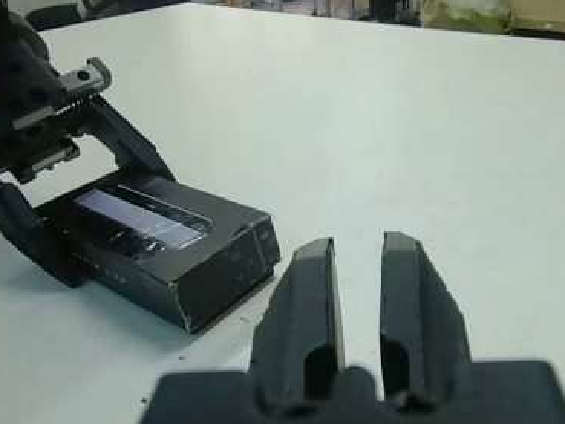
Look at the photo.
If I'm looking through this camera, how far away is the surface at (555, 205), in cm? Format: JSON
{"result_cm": 22.8}
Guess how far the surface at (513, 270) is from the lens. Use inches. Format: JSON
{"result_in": 7.4}
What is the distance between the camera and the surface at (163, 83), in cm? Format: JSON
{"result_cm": 51.0}
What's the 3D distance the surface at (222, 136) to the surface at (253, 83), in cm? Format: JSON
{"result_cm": 13.5}
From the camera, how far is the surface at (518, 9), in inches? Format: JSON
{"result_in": 88.1}
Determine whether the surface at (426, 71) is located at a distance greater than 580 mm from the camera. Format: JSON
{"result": false}
